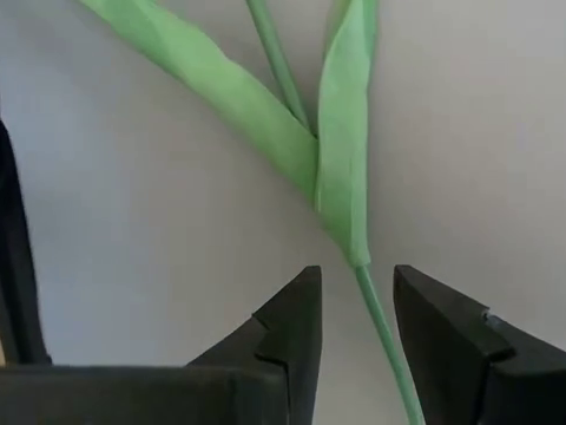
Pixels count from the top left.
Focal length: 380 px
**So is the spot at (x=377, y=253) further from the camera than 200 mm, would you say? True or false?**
false

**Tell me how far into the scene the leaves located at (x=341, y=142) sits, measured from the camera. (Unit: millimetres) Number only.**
102

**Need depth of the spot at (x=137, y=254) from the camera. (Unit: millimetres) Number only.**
134

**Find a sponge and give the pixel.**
can't see any sponge

